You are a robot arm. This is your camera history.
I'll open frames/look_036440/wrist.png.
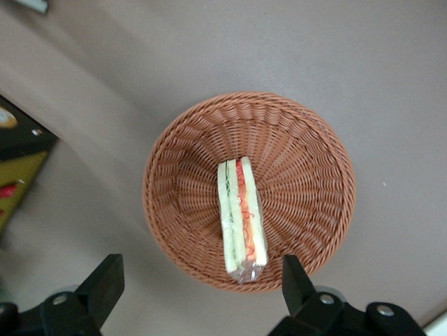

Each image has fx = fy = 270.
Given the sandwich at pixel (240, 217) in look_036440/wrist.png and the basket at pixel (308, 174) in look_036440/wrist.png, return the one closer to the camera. The sandwich, by the look of it.
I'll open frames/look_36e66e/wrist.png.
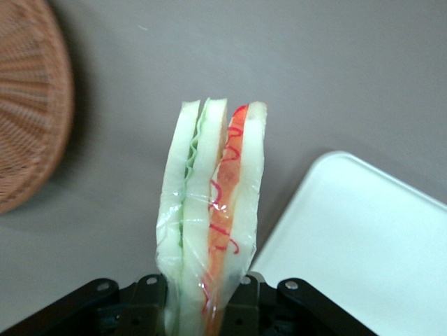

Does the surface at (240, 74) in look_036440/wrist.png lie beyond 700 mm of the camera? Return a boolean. false
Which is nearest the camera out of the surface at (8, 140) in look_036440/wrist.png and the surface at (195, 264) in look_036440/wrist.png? Closer: the surface at (8, 140) in look_036440/wrist.png
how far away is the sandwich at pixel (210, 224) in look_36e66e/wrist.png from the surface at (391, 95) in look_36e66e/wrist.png About 287 mm apart.
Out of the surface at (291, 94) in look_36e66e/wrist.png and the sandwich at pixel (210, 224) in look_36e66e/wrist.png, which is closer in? The sandwich at pixel (210, 224) in look_36e66e/wrist.png, I think.
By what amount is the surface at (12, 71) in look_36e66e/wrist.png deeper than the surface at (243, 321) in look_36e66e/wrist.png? 211 mm farther.
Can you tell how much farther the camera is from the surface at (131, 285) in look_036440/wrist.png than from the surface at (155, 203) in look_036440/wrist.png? The gap is 93 mm.
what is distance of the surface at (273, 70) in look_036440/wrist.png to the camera Approximately 381 mm.
